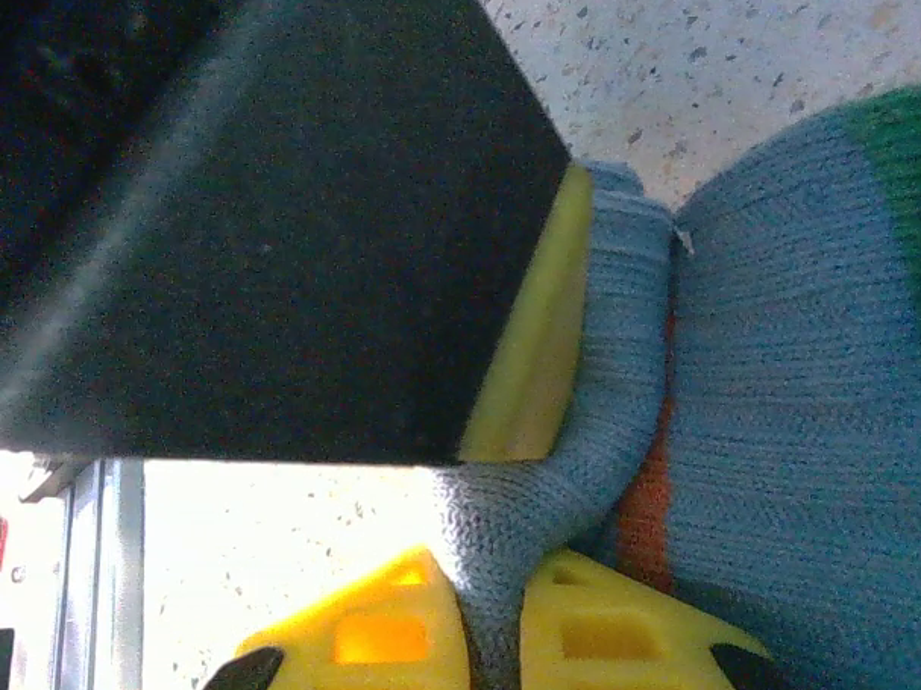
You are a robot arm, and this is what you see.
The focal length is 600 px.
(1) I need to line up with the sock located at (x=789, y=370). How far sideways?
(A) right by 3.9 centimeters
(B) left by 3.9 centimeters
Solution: A
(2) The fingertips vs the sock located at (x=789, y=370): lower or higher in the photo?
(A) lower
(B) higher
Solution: A
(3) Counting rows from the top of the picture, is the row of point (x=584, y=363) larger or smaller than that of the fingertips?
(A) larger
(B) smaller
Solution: B
